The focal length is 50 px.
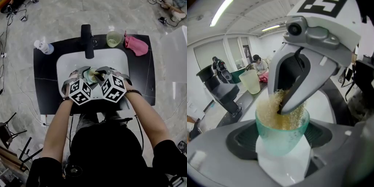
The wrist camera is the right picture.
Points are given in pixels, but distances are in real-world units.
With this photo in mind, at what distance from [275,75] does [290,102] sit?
2.13 inches

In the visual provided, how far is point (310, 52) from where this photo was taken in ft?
0.22

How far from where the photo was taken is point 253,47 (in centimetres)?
311.2

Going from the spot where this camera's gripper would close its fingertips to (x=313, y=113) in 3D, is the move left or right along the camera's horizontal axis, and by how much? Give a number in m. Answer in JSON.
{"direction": "right", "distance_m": 0.100}

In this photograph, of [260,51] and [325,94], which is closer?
[325,94]

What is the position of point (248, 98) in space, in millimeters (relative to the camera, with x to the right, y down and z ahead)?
(-148, 23, 230)

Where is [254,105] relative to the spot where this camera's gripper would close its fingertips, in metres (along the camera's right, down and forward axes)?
(-0.115, -0.001, 0.106)

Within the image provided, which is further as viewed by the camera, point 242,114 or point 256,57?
point 256,57

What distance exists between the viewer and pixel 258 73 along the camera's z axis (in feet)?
5.57

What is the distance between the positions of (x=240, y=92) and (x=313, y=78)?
7.247ft

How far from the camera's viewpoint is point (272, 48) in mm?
3570

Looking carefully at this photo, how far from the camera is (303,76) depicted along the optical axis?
0.07 m

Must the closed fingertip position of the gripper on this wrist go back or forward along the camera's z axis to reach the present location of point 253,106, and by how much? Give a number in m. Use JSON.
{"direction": "forward", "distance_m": 0.102}

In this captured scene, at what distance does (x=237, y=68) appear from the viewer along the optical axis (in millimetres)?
2535

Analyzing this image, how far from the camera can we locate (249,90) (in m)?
0.23

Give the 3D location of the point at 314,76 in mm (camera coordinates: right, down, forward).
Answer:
(47, -23, 66)

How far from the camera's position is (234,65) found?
7.633 ft

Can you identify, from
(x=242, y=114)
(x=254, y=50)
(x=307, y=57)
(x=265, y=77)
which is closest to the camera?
(x=307, y=57)

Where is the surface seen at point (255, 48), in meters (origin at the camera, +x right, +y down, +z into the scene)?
(-1.897, -3.417, 3.280)

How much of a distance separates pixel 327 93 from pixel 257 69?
1946mm

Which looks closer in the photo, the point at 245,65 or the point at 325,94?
the point at 325,94

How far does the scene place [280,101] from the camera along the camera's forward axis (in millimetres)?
92

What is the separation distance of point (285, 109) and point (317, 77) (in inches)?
2.71

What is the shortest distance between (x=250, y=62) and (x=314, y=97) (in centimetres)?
472.3

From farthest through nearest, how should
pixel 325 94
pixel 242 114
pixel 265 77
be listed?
1. pixel 265 77
2. pixel 325 94
3. pixel 242 114

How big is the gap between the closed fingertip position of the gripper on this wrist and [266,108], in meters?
0.05

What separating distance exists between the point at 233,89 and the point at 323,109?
0.817 feet
